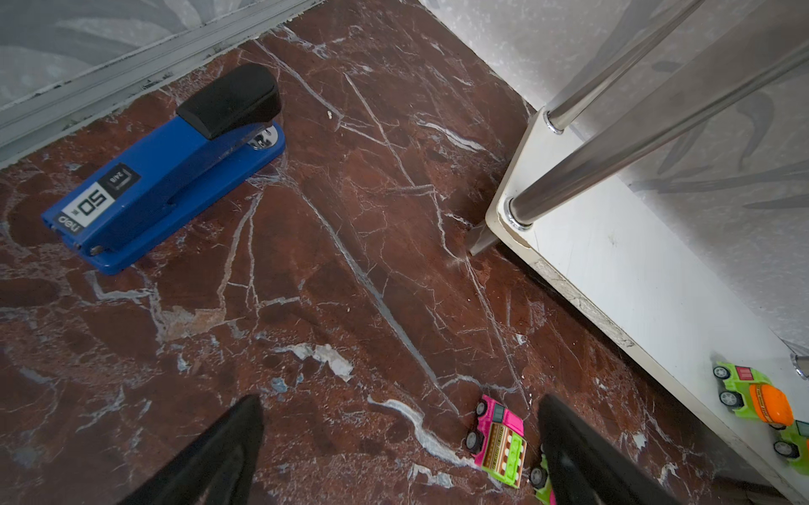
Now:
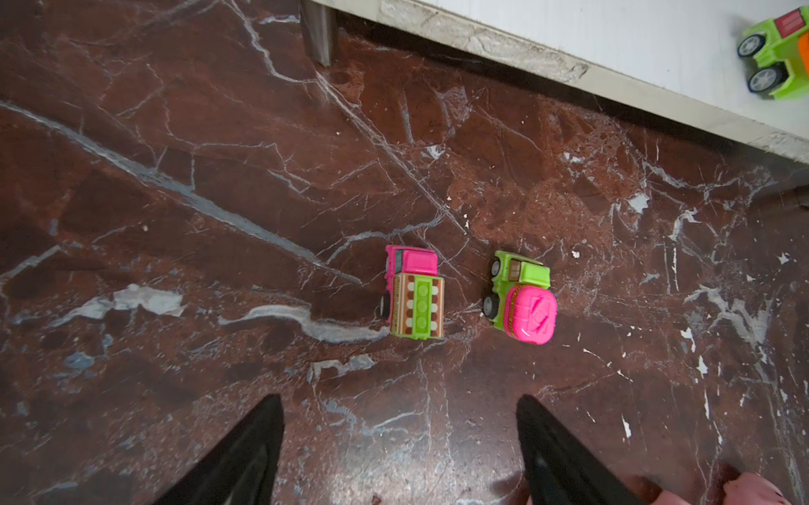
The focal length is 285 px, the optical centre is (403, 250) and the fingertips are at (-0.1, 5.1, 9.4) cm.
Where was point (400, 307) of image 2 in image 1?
[500, 451]
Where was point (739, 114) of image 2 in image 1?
[714, 414]
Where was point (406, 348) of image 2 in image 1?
[475, 483]
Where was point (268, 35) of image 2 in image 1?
[446, 223]
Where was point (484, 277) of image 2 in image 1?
[534, 449]
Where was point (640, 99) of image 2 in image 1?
[657, 374]
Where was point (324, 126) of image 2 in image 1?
[462, 291]
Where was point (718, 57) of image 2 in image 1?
[702, 367]
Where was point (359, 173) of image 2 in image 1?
[474, 332]
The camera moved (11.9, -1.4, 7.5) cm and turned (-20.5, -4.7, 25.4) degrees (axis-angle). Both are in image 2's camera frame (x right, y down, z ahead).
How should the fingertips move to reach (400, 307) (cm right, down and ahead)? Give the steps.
Same point in image 1: (500, 451)
Lens distortion: small
Corrected for the turn = (500, 451) rotated by (20.5, 4.7, -25.4) degrees = (561, 276)
Parallax in x = 561 − 400 = 161 px
Pixels from centre = 561 − 403 = 158 px
Depth = (focal length × move right − pixels from centre × move ahead) ÷ parallax = (285 × 11.9 − 158 × 7.5) ÷ 161 = (3391.5 − 1185) ÷ 161 = 2206.5 ÷ 161 = 13.7 cm
Right of the camera ≈ -0.1 cm
Down from the camera ≈ 2.5 cm
Offset = (right, down, depth) − fingertips = (-0.1, 2.5, 13.7) − (-0.1, 5.1, 9.4) = (0.0, -2.6, 4.3) cm
Would the fingertips close on that exact spot? no
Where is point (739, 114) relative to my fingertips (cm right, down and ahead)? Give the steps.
Same point in image 1: (714, 414)
Lens distortion: small, but non-square pixels can throw off triangulation
Depth ≈ 17.1 cm
Right of the camera ≈ 20.2 cm
Down from the camera ≈ -7.7 cm
Offset = (right, down, depth) − fingertips = (20.2, -7.7, 17.1) − (-0.1, 5.1, 9.4) = (20.3, -12.8, 7.7) cm
Would the fingertips close on that exact spot? no
